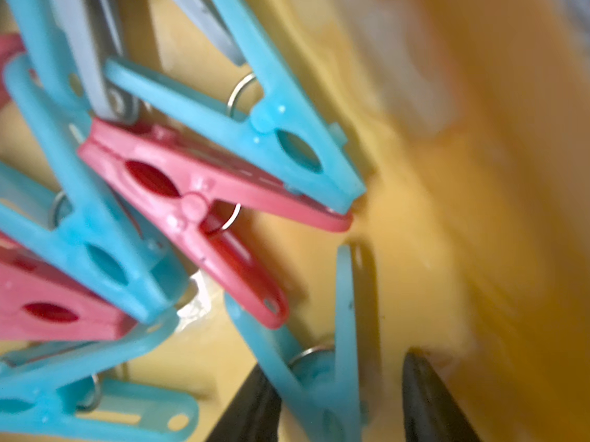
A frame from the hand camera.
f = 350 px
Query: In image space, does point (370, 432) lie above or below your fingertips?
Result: Below
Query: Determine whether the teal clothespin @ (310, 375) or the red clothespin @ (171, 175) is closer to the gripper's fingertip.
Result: The teal clothespin
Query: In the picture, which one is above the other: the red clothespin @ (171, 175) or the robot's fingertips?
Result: The red clothespin @ (171, 175)
